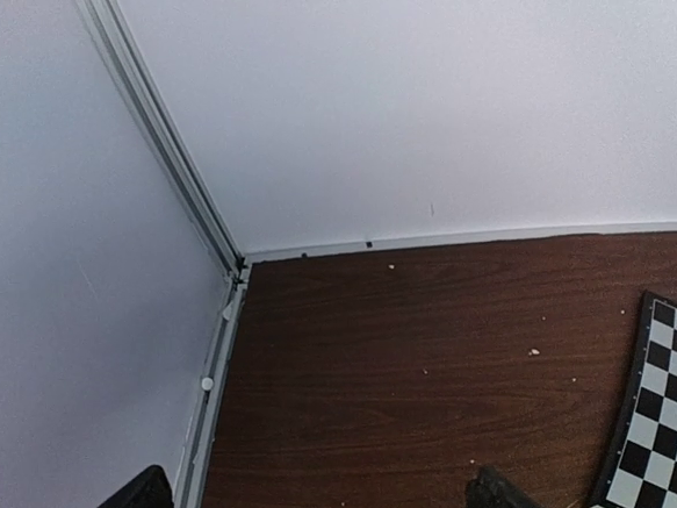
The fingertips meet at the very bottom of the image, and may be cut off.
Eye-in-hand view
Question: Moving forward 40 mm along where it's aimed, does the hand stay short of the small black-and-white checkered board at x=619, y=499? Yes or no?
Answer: Yes.

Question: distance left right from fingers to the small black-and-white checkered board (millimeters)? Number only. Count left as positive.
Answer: -276

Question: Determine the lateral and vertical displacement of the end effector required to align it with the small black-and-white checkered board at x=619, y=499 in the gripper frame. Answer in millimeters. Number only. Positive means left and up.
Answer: (-276, -190)

